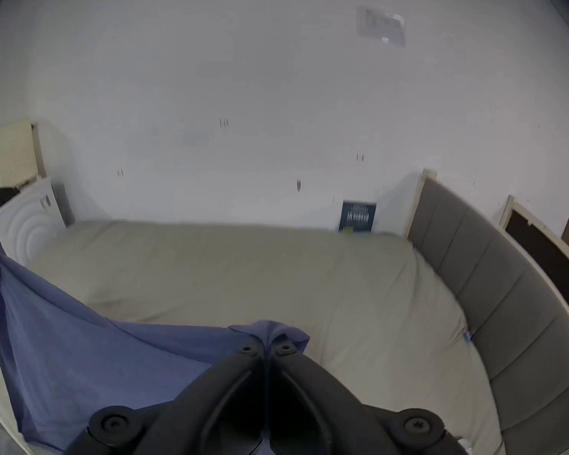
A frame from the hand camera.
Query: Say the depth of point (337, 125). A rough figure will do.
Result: about 87 centimetres
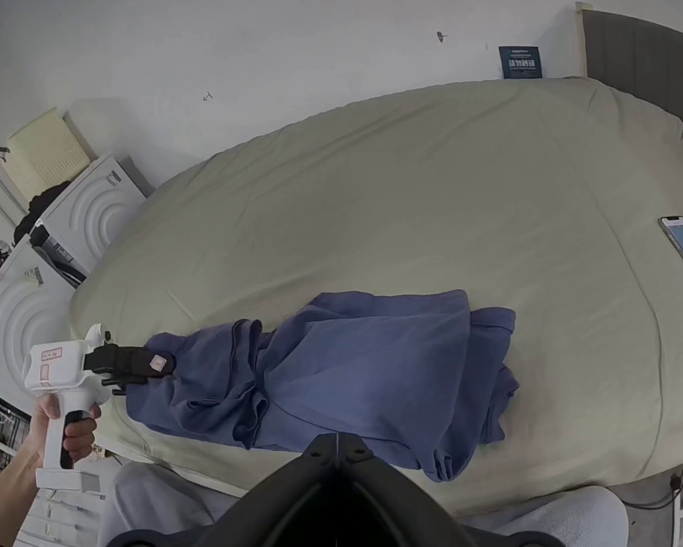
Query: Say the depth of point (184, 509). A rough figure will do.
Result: about 24 centimetres
